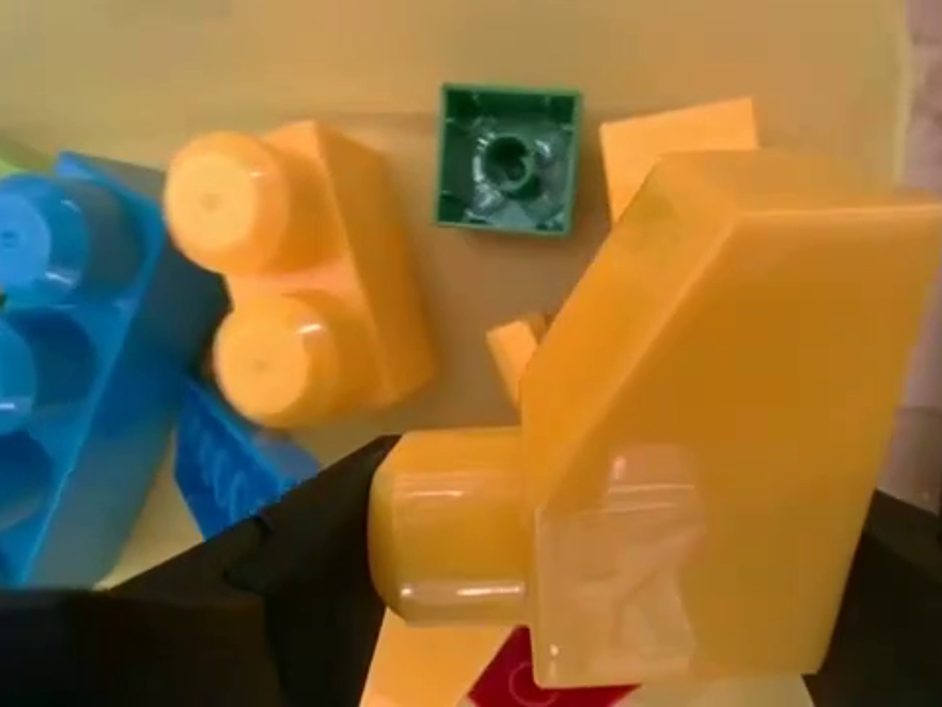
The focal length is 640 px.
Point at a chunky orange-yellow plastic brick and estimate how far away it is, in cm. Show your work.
Location: (283, 209)
Endpoints: (263, 137), (333, 417)
Apparent size = √((333 − 263)² + (417 − 137)²) = 289 px
Real size ≈ 5.6 cm
Distance from the camera = focal length × real size / apparent size = 640 × 5.6 / 289 = 12.4 cm
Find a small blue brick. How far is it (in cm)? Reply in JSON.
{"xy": [55, 372], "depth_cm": 13.9}
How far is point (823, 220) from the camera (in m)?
0.06
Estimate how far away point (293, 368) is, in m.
0.12
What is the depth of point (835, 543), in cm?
6.9
